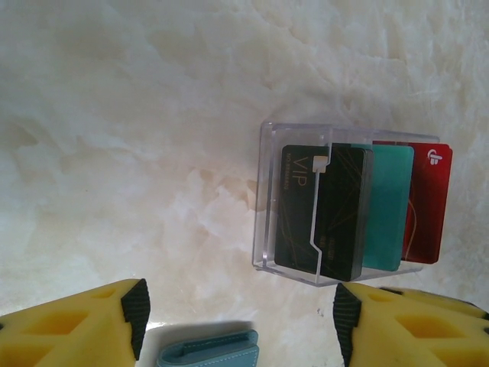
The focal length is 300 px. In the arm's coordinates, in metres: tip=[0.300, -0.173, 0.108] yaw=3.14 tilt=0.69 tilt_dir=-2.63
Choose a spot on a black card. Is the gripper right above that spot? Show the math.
Black card: pixel (325, 210)
Where the gripper would land: (143, 227)
Gap right in the picture ≈ 0.105 m
Gap up in the picture ≈ 0.004 m
Picture right, in the arm's axes = (cos(yaw), sin(yaw)) = (cos(3.14), sin(3.14)) = (-1.000, 0.002)
Picture up, in the arm's axes = (-sin(yaw), cos(yaw)) = (-0.002, -1.000)
Move = gap right × picture right + gap up × picture up = 0.105 × (-1.000, 0.002) + 0.004 × (-0.002, -1.000) = (-0.105, -0.004) m
Goal = tip + move = (0.300, -0.173) + (-0.105, -0.004) = (0.195, -0.177) m
Length of the move = √((-0.105)² + (-0.004)²) = 0.105 m
Lined up (within 0.02 m)? 0.105 ≥ 0.02, so no
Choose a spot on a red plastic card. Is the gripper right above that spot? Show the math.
Red plastic card: pixel (429, 199)
Where the gripper would land: (143, 227)
Gap right in the picture ≈ 0.185 m
Gap up in the picture ≈ 0.008 m
Picture right, in the arm's axes = (cos(yaw), sin(yaw)) = (cos(3.14), sin(3.14)) = (-1.000, 0.002)
Picture up, in the arm's axes = (-sin(yaw), cos(yaw)) = (-0.002, -1.000)
Move = gap right × picture right + gap up × picture up = 0.185 × (-1.000, 0.002) + 0.008 × (-0.002, -1.000) = (-0.185, -0.008) m
Goal = tip + move = (0.300, -0.173) + (-0.185, -0.008) = (0.115, -0.181) m
Length of the move = √((-0.185)² + (-0.008)²) = 0.185 m
Lined up (within 0.02 m)? 0.185 ≥ 0.02, so no
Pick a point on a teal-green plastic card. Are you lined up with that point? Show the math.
Teal-green plastic card: pixel (389, 202)
Where the gripper would land: (143, 227)
Gap right in the picture ≈ 0.146 m
Gap up in the picture ≈ 0.009 m
Picture right, in the arm's axes = (cos(yaw), sin(yaw)) = (cos(3.14), sin(3.14)) = (-1.000, 0.002)
Picture up, in the arm's axes = (-sin(yaw), cos(yaw)) = (-0.002, -1.000)
Move = gap right × picture right + gap up × picture up = 0.146 × (-1.000, 0.002) + 0.009 × (-0.002, -1.000) = (-0.146, -0.009) m
Goal = tip + move = (0.300, -0.173) + (-0.146, -0.009) = (0.154, -0.182) m
Length of the move = √((-0.146)² + (-0.009)²) = 0.146 m
Lined up (within 0.02 m)? 0.146 ≥ 0.02, so no
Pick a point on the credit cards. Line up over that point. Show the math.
Credit cards: pixel (359, 207)
Where the gripper would land: (143, 227)
Gap right in the picture ≈ 0.114 m
Gap up in the picture ≈ 0.008 m
Picture right, in the arm's axes = (cos(yaw), sin(yaw)) = (cos(3.14), sin(3.14)) = (-1.000, 0.002)
Picture up, in the arm's axes = (-sin(yaw), cos(yaw)) = (-0.002, -1.000)
Move = gap right × picture right + gap up × picture up = 0.114 × (-1.000, 0.002) + 0.008 × (-0.002, -1.000) = (-0.114, -0.008) m
Goal = tip + move = (0.300, -0.173) + (-0.114, -0.008) = (0.186, -0.181) m
Length of the move = √((-0.114)² + (-0.008)²) = 0.114 m
Already lined up (within 0.02 m)? 0.114 ≥ 0.02, so no
